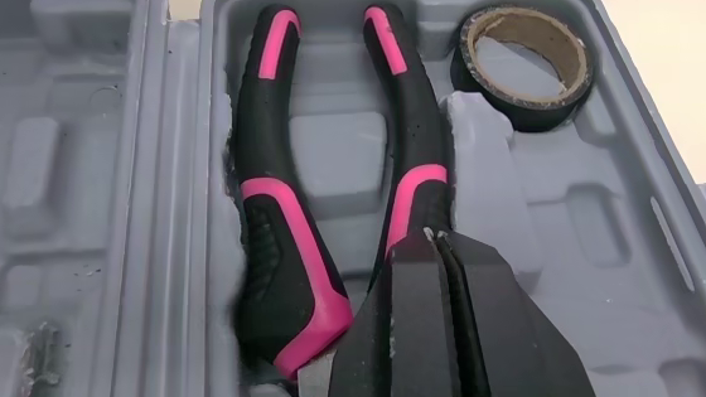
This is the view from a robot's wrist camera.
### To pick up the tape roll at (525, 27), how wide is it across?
1.6 in

